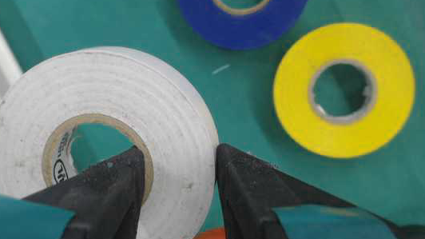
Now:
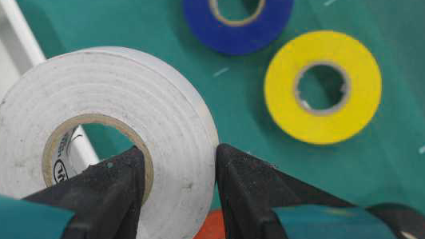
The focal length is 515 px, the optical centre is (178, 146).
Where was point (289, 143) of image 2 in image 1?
[300, 155]
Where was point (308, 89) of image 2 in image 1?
[325, 92]
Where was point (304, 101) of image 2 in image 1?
[320, 106]
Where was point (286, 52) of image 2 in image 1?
[300, 48]
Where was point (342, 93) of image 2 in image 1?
[365, 98]
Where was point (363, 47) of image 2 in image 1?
[393, 43]
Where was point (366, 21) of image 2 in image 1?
[396, 12]
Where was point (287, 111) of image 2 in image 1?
[299, 119]
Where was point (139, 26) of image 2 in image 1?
[123, 13]
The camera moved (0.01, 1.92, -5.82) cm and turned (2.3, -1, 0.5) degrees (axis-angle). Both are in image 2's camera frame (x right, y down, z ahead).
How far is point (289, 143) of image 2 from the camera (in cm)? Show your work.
Match in image 1: (300, 155)
Lens distortion: small
Corrected for the turn = (300, 155) rotated by (-2.3, 1, -0.5) degrees = (310, 175)
Parallax in y = 175 − 143 = 32 px
Pixels from centre = 175 − 146 = 29 px
Depth = (focal length × move down − pixels from centre × move ahead) ÷ parallax = (515 × 1.92 − 29 × (-5.82)) ÷ 32 = (988.8 − (-168.78)) ÷ 32 = 1157.58 ÷ 32 = 36.2 cm
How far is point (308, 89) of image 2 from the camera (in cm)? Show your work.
Match in image 1: (325, 92)
Lens distortion: small
Corrected for the turn = (325, 92) rotated by (-2.3, 1, -0.5) degrees = (334, 111)
Parallax in x = 334 − 308 = 26 px
Pixels from centre = 334 − 178 = 156 px
Depth = (focal length × move right − pixels from centre × move ahead) ÷ parallax = (515 × 0.01 − 156 × (-5.82)) ÷ 26 = (5.15 − (-907.92)) ÷ 26 = 913.07 ÷ 26 = 35.1 cm
